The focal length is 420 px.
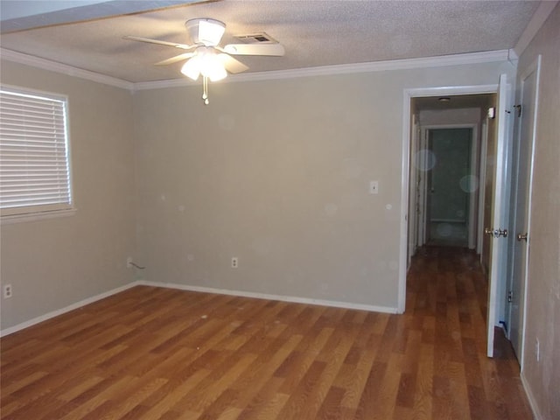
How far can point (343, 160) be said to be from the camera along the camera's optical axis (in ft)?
13.4

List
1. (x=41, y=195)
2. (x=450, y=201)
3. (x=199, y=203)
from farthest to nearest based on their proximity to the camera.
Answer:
(x=450, y=201) → (x=199, y=203) → (x=41, y=195)

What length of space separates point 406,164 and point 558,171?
5.98ft

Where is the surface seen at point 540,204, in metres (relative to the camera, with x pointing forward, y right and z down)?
(2.45, 1.52, -0.03)

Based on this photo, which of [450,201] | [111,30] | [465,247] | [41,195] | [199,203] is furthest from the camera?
[450,201]

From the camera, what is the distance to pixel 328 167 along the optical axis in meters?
4.15

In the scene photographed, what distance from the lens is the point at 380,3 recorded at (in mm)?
2432

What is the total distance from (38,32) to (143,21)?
2.91 feet

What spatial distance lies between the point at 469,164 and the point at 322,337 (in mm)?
6727

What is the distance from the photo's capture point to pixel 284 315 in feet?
13.1

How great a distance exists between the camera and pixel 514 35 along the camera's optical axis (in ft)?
9.96

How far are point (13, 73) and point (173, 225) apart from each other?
2132 millimetres

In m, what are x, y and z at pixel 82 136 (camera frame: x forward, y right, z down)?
(4.20, -1.97, -0.74)

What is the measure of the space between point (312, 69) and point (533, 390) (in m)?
3.13

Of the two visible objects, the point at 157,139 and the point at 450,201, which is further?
the point at 450,201

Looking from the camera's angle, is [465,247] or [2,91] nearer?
[2,91]

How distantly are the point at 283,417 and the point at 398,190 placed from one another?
2.35 meters

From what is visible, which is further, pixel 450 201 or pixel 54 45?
pixel 450 201

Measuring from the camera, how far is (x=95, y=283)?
443cm

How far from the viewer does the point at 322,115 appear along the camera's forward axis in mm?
4133

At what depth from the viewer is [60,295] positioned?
4.02m

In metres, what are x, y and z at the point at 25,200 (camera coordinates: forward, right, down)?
(3.66, -2.21, -0.08)

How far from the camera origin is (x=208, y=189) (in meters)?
4.66
